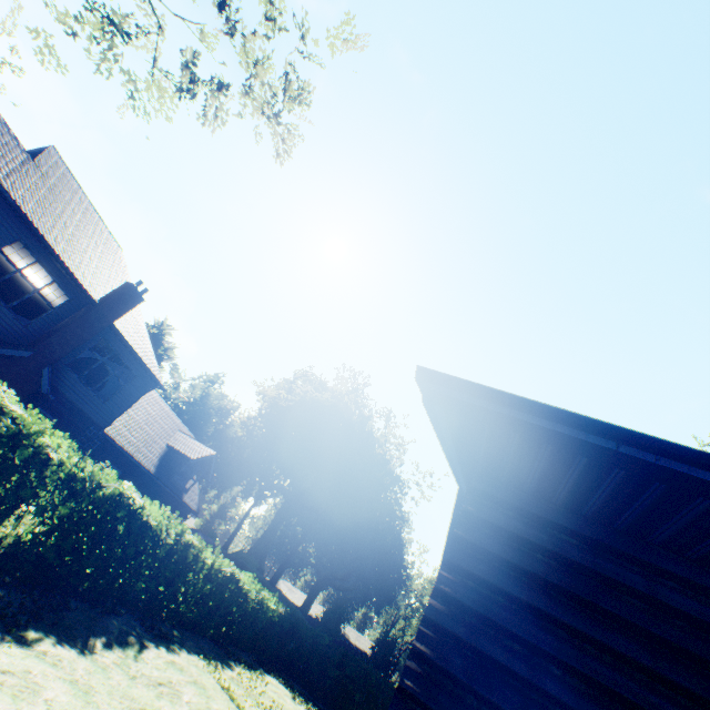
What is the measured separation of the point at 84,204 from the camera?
18406 mm

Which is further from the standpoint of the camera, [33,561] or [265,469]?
[265,469]

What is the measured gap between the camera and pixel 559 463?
289cm

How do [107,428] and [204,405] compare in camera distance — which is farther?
[204,405]

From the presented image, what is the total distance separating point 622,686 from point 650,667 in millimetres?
247

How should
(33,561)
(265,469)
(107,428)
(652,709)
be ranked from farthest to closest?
(265,469), (107,428), (33,561), (652,709)

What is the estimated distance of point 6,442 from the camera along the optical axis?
21.8ft

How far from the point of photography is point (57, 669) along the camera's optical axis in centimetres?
570

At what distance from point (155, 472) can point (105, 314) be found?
10.3 metres

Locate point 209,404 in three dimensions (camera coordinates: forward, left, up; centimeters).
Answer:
(6856, 2817, -953)

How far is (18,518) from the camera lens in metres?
7.29

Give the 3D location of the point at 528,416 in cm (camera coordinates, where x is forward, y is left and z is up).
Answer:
(259, -127, -45)

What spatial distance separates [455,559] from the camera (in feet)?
10.1

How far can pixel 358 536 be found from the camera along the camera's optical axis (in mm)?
51344

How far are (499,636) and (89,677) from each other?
25.0ft

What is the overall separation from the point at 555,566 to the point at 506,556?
0.38m

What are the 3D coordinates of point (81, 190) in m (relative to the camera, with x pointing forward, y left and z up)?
(18.64, 14.36, 8.65)

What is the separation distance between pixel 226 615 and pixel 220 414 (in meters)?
56.0

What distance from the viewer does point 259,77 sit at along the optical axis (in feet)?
27.0

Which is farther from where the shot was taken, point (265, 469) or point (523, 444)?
point (265, 469)

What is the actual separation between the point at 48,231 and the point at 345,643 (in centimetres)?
6962

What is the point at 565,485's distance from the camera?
305 centimetres

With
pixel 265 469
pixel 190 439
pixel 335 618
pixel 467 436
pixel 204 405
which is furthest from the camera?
pixel 204 405
